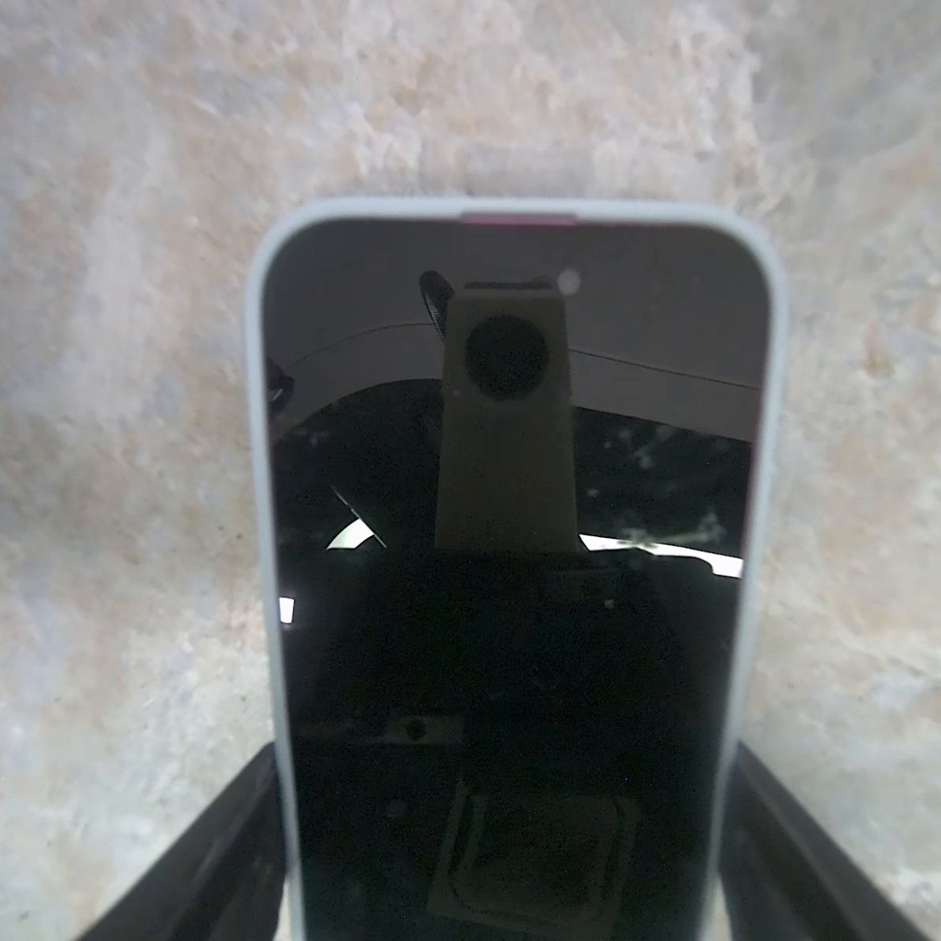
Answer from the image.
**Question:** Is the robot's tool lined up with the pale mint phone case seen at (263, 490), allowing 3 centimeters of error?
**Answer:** no

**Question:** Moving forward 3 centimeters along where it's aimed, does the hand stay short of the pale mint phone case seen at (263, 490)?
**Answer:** no

